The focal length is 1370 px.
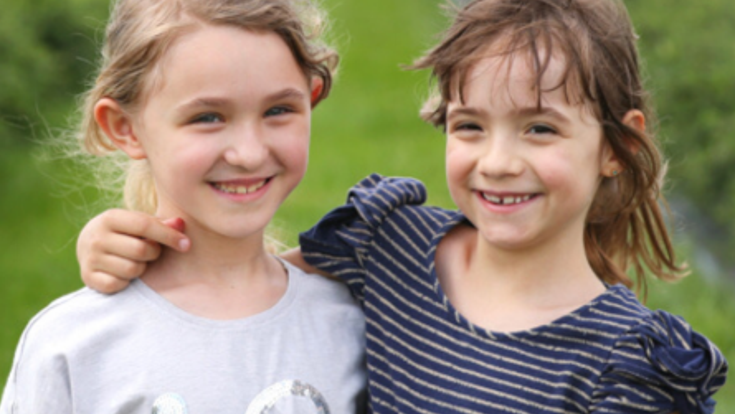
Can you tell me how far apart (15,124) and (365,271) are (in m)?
7.82

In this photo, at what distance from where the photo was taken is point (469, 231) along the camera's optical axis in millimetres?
2054

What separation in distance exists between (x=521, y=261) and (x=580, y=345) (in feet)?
0.56

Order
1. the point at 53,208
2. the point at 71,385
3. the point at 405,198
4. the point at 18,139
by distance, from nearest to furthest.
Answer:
the point at 71,385
the point at 405,198
the point at 53,208
the point at 18,139

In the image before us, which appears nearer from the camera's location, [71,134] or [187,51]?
[187,51]

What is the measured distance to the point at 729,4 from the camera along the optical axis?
9.43m

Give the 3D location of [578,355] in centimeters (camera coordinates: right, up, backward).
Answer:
(26, -19, -176)

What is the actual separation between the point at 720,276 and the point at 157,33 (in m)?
5.61

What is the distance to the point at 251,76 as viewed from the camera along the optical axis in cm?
181

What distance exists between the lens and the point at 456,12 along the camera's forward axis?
76.9 inches

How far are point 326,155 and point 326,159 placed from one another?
0.47ft

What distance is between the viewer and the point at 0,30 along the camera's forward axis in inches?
379

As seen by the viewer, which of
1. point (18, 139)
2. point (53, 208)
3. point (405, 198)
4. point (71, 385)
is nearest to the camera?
point (71, 385)

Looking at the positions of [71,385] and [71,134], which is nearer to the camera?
[71,385]

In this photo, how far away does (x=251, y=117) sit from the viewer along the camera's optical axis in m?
1.82

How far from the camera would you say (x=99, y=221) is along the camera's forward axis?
190 cm

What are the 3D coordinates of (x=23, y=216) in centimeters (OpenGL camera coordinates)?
(-214, -6, -840)

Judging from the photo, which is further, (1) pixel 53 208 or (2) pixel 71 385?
(1) pixel 53 208

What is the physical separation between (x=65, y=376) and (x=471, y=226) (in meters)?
0.65

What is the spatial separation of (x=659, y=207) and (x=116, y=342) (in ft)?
2.70

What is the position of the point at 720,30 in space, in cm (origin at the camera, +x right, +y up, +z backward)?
(212, 107, -853)

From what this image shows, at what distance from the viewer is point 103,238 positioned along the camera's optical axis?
6.16ft

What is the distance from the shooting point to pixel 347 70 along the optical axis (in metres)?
14.7
